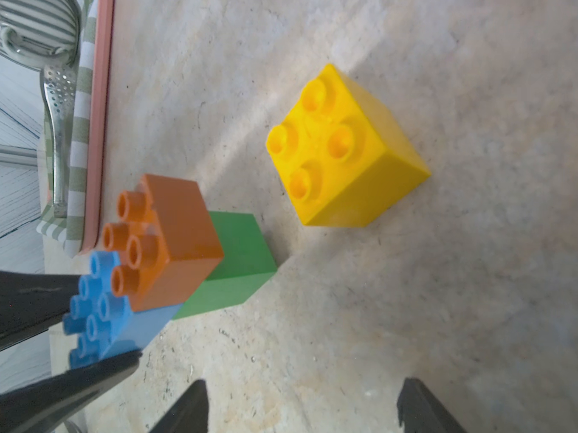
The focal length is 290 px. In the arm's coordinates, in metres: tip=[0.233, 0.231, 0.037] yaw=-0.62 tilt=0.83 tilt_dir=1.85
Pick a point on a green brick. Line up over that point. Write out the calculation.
Green brick: at (241, 256)
Where the gripper would land: (351, 359)
Error right in the image ≈ -0.041 m
Error up in the image ≈ 0.037 m
Image right, in the arm's axes = (cos(yaw), sin(yaw)) = (cos(-0.62), sin(-0.62)) = (0.814, -0.581)
Image up, in the arm's axes = (-sin(yaw), cos(yaw)) = (0.581, 0.814)
Move = error right * image right + error up * image up = -0.041 * (0.814, -0.581) + 0.037 * (0.581, 0.814) = (-0.012, 0.054) m
Target = tip + move = (0.233, 0.231) + (-0.012, 0.054) = (0.221, 0.285) m
Length of the move = sqrt((-0.012)^2 + 0.054^2) = 0.055 m
Lined up before the move (within 0.02 m)? 0.055 >= 0.02, so no
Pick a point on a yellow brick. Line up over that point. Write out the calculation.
Yellow brick: at (347, 150)
Where the gripper would land: (351, 359)
Error right in the image ≈ 0.023 m
Error up in the image ≈ 0.067 m
Image right, in the arm's axes = (cos(yaw), sin(yaw)) = (cos(-0.62), sin(-0.62)) = (0.814, -0.581)
Image up, in the arm's axes = (-sin(yaw), cos(yaw)) = (0.581, 0.814)
Move = error right * image right + error up * image up = 0.023 * (0.814, -0.581) + 0.067 * (0.581, 0.814) = (0.058, 0.041) m
Target = tip + move = (0.233, 0.231) + (0.058, 0.041) = (0.291, 0.272) m
Length of the move = sqrt(0.058^2 + 0.041^2) = 0.071 m
Lined up before the move (within 0.02 m)? 0.071 >= 0.02, so no
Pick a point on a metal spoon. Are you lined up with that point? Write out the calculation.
Metal spoon: at (58, 128)
Where the gripper would land: (351, 359)
Error right in the image ≈ -0.394 m
Error up in the image ≈ 0.158 m
Image right, in the arm's axes = (cos(yaw), sin(yaw)) = (cos(-0.62), sin(-0.62)) = (0.814, -0.581)
Image up, in the arm's axes = (-sin(yaw), cos(yaw)) = (0.581, 0.814)
Move = error right * image right + error up * image up = -0.394 * (0.814, -0.581) + 0.158 * (0.581, 0.814) = (-0.229, 0.358) m
Target = tip + move = (0.233, 0.231) + (-0.229, 0.358) = (0.004, 0.589) m
Length of the move = sqrt((-0.229)^2 + 0.358^2) = 0.425 m
Lined up (within 0.02 m)? 0.425 >= 0.02, so no
